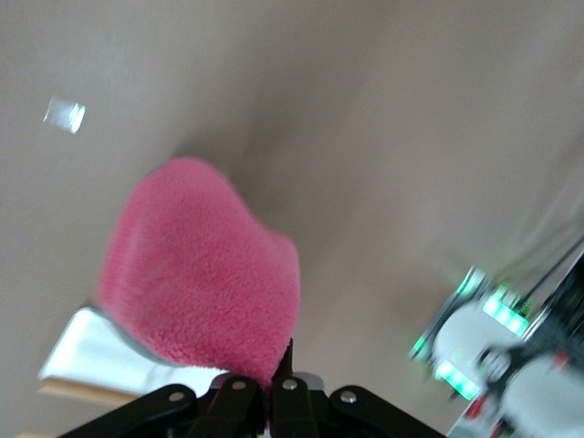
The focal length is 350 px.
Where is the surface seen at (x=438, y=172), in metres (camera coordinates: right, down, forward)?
(0.218, -0.077, 0.535)

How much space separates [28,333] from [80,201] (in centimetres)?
17.4

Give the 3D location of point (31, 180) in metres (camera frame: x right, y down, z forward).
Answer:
(-0.273, -0.044, 0.364)

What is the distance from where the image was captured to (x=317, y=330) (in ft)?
1.818

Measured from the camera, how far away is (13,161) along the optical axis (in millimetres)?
353

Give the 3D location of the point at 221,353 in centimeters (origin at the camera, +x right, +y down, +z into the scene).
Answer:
(-2.7, 4.8, 13.1)

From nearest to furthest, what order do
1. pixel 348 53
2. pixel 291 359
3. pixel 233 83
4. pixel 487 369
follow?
pixel 291 359 < pixel 233 83 < pixel 348 53 < pixel 487 369

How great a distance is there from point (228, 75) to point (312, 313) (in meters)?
0.352

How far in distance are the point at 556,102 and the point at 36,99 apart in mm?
720

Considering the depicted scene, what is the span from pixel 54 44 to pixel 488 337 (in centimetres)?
70.8

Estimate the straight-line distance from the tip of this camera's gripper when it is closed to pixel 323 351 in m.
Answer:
0.439

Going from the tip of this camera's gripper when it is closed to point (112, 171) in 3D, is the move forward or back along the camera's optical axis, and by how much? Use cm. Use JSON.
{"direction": "forward", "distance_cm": 22.2}

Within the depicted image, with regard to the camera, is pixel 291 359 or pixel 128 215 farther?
pixel 128 215

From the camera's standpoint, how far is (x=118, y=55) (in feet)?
1.162

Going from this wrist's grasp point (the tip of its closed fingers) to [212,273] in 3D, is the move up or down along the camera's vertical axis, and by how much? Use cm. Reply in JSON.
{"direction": "up", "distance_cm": 3.8}

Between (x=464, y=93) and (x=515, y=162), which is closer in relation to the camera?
(x=464, y=93)

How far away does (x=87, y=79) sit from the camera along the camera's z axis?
0.352m

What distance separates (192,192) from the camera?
8.02 inches

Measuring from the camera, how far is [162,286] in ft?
0.553

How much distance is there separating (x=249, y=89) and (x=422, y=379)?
611 millimetres

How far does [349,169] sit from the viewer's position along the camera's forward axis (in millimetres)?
483

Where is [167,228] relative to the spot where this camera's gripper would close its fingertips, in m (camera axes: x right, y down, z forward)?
(-0.057, -0.059, 0.023)

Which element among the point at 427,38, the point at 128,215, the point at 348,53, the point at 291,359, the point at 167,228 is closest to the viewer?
the point at 291,359

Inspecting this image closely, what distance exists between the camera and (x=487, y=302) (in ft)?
2.092

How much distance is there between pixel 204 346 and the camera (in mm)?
139

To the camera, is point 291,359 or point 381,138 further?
point 381,138

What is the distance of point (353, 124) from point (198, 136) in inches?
7.85
